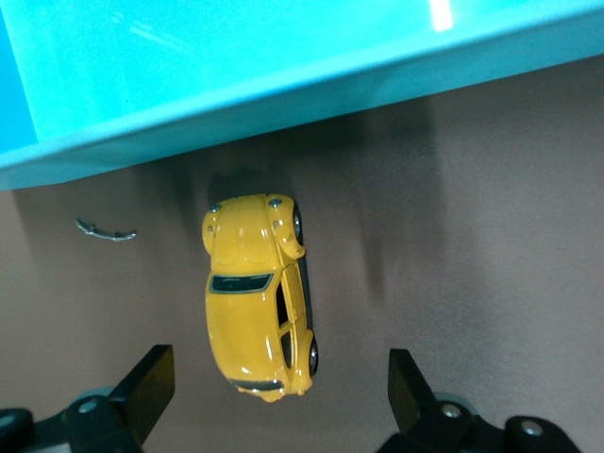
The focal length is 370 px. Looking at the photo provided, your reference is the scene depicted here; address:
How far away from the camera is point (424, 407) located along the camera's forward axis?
0.111 meters

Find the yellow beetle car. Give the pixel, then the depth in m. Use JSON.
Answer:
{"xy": [258, 302], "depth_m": 0.160}

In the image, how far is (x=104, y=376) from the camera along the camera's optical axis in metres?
0.240

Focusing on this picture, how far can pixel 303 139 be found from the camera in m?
0.181

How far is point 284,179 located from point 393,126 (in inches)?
2.32

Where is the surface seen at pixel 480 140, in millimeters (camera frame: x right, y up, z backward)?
(78, 40, -161)

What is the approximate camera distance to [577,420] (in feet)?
0.564

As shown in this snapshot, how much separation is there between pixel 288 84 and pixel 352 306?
4.87 inches

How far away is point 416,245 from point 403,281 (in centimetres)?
1.9

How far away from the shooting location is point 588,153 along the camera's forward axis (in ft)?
0.497

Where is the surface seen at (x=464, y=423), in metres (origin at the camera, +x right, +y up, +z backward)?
(0.044, -0.053, -0.099)

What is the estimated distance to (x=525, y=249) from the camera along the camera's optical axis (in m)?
0.164

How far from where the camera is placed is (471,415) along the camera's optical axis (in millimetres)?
103

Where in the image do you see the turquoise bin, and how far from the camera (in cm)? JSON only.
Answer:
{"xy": [236, 56], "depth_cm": 18.1}

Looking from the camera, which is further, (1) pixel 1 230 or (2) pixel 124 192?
(1) pixel 1 230

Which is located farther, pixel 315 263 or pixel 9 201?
pixel 9 201

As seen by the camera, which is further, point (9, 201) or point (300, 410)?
point (9, 201)

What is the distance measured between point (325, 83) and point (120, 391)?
0.374ft

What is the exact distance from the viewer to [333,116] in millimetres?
173
